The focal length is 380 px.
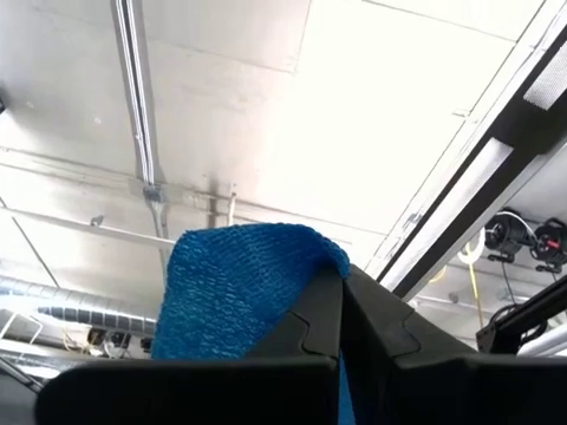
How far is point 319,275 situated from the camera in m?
0.096

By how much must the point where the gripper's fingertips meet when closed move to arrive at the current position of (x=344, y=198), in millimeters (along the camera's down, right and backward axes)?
(-104, 363, -2247)

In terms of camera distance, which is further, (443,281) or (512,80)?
(443,281)

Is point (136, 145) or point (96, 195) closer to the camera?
point (136, 145)

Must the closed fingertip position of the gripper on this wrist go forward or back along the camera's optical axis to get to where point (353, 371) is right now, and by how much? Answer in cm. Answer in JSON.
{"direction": "back", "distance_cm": 2.1}

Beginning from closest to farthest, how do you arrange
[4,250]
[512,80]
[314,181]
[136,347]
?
[512,80], [314,181], [4,250], [136,347]

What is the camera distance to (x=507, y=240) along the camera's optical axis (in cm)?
203.0

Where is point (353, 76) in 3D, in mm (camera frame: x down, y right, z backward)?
(-625, 324, -1737)

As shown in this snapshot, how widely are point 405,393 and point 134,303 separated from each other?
13.116 ft

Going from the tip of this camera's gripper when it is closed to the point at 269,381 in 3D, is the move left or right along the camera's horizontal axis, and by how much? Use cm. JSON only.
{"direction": "left", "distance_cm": 1.8}

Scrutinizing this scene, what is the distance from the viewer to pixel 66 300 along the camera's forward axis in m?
3.536

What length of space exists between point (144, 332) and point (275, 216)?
1.889 m

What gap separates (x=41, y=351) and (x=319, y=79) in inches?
155.72

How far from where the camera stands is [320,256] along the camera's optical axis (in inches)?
4.26

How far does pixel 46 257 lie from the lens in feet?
11.243

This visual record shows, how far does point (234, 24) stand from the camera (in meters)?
1.659

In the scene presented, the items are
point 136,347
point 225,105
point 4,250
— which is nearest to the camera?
point 225,105

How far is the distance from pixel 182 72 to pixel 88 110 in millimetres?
650

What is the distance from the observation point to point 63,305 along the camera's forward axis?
11.541 feet

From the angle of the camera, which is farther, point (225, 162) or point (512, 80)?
point (225, 162)

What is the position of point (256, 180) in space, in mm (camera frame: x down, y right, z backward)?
(-199, -159, -2364)

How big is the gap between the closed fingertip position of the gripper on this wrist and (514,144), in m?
1.031

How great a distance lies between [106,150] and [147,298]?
1.821 m

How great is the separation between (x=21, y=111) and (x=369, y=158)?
197.3cm

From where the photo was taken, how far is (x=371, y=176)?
218.2cm

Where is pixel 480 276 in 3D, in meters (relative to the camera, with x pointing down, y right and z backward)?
(0.458, 1.401, -2.624)

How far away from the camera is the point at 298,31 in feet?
5.350
